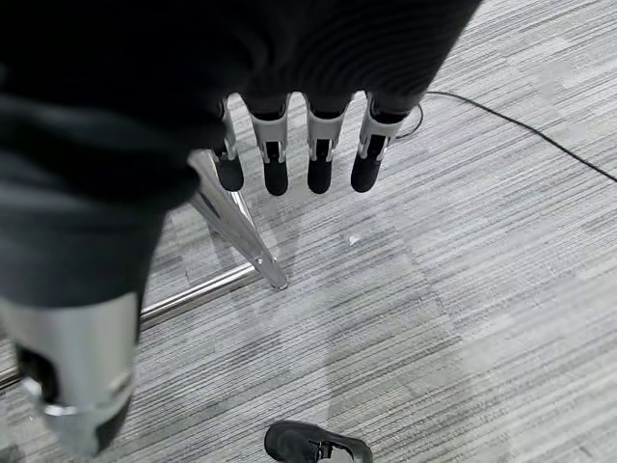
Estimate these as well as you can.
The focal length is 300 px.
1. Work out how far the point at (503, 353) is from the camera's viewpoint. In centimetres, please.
52 cm.
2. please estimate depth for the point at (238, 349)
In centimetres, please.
57 cm.
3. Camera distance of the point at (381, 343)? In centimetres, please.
54 cm.
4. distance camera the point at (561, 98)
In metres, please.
0.66 m.
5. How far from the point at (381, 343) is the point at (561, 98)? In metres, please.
0.66 m.
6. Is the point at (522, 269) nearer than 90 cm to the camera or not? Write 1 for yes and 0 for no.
1
